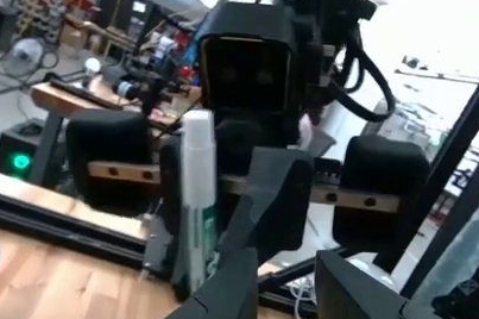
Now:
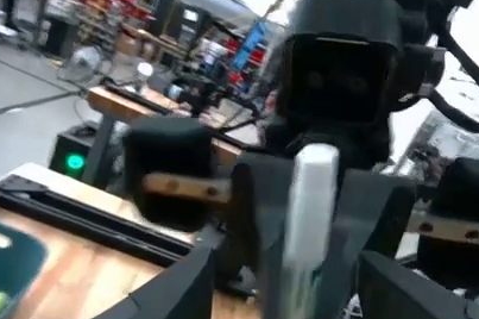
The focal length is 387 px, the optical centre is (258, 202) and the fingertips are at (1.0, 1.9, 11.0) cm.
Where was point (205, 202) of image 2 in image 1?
[142, 185]
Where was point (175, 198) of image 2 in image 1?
[115, 181]
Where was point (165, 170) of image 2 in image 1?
[106, 158]
